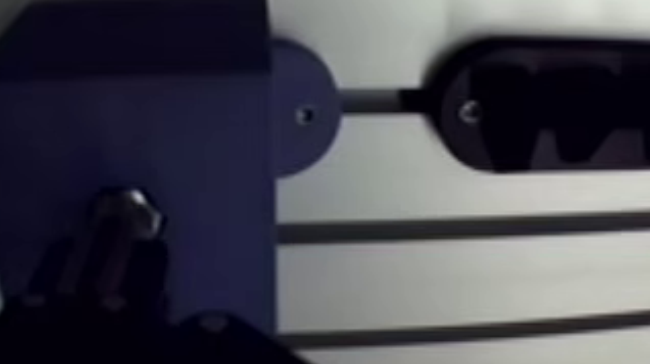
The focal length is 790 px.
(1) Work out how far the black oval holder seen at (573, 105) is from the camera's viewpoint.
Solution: About 23.1 centimetres
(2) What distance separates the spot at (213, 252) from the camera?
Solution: About 19.3 centimetres
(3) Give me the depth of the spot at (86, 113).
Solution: About 17.4 centimetres
